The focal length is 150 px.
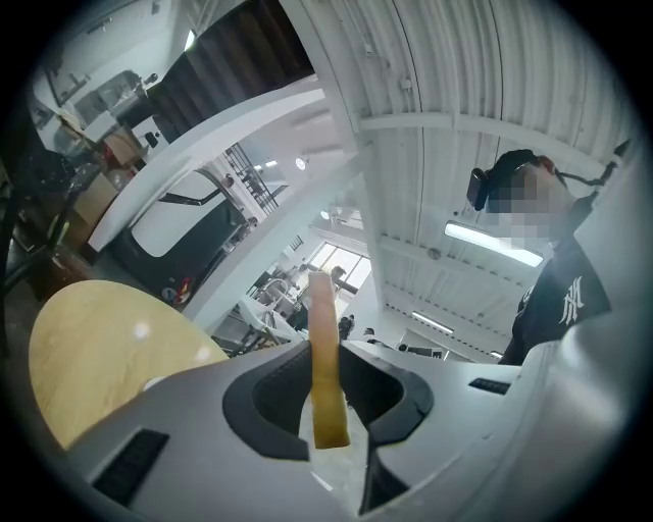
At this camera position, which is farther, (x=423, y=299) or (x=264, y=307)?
(x=423, y=299)

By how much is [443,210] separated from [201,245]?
2.488 metres

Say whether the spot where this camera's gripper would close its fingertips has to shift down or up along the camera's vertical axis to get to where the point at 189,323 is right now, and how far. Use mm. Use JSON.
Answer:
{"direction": "down", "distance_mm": 178}

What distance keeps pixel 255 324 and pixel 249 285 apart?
29.2 cm

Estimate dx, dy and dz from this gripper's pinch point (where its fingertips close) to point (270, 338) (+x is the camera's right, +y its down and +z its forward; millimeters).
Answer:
(-363, 442, 777)

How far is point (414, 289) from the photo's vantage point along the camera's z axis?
10.687ft

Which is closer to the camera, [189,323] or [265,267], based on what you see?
[189,323]

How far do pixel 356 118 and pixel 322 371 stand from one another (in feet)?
5.990

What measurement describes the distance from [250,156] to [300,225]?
6369mm

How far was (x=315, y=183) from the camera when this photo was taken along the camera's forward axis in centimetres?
123.4

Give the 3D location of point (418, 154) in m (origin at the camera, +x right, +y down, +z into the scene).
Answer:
(0.938, -1.092, 1.249)

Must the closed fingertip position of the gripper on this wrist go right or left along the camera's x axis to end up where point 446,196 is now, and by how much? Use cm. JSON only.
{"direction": "right", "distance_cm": 125.4}

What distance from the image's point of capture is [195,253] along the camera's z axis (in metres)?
1.009

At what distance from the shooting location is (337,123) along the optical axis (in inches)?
49.94

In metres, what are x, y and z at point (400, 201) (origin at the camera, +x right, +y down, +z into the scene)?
(0.977, -0.797, 1.859)

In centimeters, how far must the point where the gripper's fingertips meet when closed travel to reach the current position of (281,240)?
107.9

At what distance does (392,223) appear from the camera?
89.04 inches

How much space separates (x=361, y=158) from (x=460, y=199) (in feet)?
3.820

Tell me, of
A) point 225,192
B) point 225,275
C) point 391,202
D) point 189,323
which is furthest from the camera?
point 391,202

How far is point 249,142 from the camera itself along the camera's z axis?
4828 millimetres

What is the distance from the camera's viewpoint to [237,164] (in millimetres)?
4894

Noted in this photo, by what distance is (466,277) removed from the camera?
1.826 metres

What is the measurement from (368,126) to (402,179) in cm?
73.1

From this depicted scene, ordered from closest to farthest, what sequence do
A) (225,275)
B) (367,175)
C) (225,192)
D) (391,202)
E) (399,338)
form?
(225,275)
(225,192)
(367,175)
(391,202)
(399,338)

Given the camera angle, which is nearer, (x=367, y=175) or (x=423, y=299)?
(x=367, y=175)

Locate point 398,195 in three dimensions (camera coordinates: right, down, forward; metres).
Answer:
(0.929, -0.859, 1.807)

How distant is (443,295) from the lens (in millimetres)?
2712
